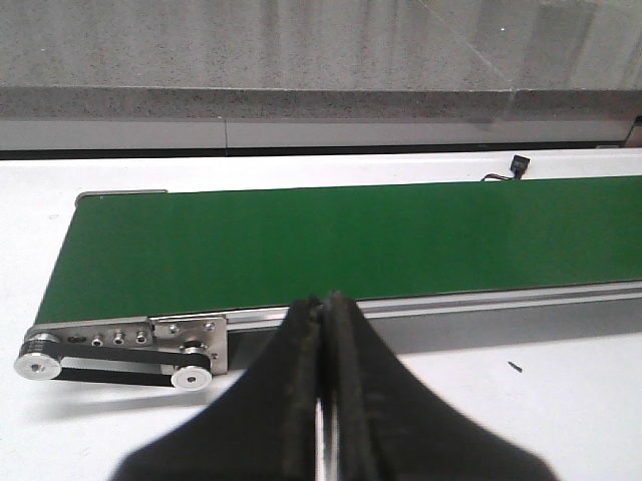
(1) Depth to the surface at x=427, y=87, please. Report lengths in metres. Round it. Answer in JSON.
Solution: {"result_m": 0.64}
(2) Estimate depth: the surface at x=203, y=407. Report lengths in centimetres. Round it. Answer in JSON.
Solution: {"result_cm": 38}
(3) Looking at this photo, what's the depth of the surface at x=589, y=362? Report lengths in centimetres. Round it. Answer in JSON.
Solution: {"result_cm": 44}
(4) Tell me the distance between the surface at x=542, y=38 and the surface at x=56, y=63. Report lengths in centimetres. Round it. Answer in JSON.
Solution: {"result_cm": 74}
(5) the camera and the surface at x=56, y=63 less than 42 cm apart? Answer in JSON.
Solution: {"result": false}
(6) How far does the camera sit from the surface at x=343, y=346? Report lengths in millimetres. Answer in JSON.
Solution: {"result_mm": 88}
